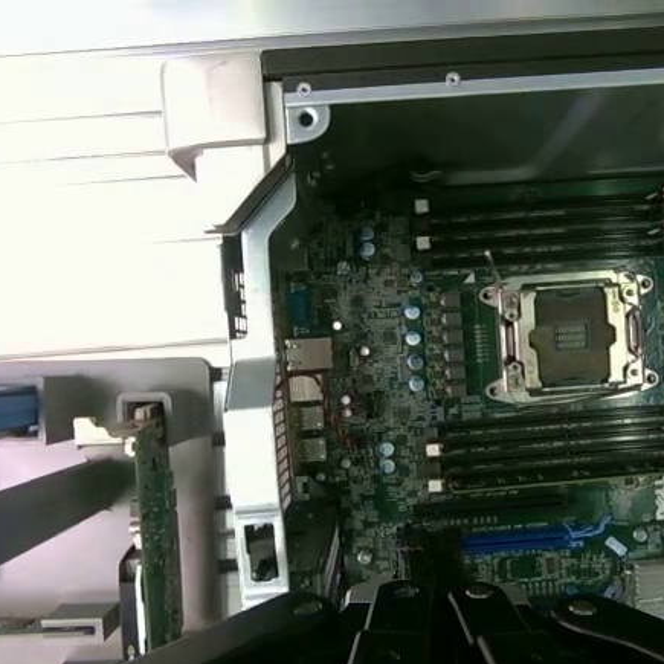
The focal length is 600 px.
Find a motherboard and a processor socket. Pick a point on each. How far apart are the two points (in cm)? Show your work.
Motherboard: pixel (551, 374), depth ≈ 34.9 cm
Processor socket: pixel (571, 332), depth ≈ 34.9 cm
Offset in the image plane ≈ 2.7 cm
Depth offset = 34.9 - 34.9 = 0.0 cm
Total distance = sqrt(offset in the image plane^2 + depth offset^2) = sqrt(2.7^2 + 0.0^2) = 2.7 cm
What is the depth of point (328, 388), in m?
0.342
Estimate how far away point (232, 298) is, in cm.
21.6
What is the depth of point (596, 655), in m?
0.096
